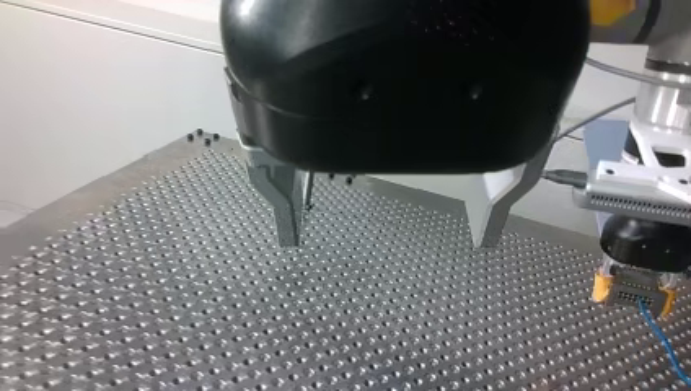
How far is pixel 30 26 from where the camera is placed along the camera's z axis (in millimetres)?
1346

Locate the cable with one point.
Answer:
(664, 342)

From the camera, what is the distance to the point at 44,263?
1.559 ft

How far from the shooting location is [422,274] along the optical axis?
0.578 meters

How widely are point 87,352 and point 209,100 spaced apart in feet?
3.301

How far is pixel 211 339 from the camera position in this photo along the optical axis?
1.406 ft

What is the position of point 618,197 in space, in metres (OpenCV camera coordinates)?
(0.185, -0.009, 0.344)

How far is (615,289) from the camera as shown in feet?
1.494

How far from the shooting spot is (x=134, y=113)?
137.8 cm

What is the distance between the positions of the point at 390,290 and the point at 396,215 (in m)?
0.182

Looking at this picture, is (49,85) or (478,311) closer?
(478,311)

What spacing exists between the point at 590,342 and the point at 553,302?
0.217 feet

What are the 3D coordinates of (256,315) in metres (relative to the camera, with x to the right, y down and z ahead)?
(-0.089, 0.098, 0.466)

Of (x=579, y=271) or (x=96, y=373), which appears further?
(x=579, y=271)

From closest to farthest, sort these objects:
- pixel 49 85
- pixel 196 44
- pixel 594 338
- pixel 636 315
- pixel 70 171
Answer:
pixel 594 338 < pixel 636 315 < pixel 196 44 < pixel 49 85 < pixel 70 171

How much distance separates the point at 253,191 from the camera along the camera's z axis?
68.4 centimetres

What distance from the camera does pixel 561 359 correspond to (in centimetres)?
49.0

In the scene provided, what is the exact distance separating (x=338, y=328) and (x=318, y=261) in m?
0.109
